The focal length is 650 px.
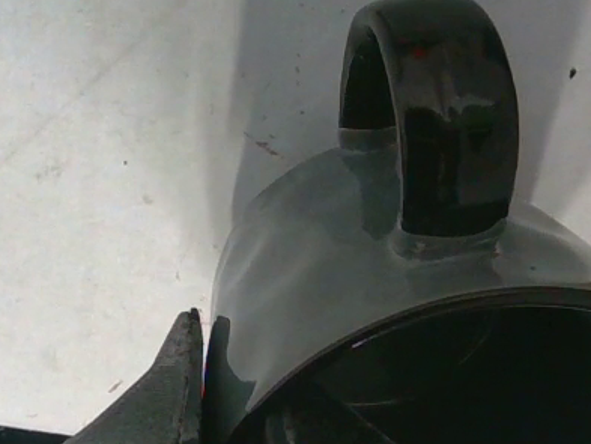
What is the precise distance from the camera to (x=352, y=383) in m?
0.185

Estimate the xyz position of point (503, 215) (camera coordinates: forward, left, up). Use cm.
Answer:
(9.6, -2.9, 0.1)

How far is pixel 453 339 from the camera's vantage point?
0.186 meters

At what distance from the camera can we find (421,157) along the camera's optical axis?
0.089 meters

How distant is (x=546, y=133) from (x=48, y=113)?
0.420 feet

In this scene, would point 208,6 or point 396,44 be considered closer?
point 396,44

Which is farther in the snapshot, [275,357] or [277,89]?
[277,89]

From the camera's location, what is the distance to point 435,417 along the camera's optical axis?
0.580 ft

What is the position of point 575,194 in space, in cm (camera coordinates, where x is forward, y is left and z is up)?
(18.1, -7.5, 0.7)

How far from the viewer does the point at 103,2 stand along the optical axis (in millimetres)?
154

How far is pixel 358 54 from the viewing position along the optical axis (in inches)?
4.87

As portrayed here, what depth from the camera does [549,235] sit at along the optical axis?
0.107 meters

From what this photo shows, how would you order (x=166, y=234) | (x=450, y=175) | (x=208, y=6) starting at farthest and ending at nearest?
(x=166, y=234), (x=208, y=6), (x=450, y=175)

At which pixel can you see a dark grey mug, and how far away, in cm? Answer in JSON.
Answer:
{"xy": [439, 261], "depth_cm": 9.5}

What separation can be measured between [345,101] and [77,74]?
6.9 cm

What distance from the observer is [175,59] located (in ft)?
0.526

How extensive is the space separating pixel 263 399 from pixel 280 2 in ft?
0.327

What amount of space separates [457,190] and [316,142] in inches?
3.31
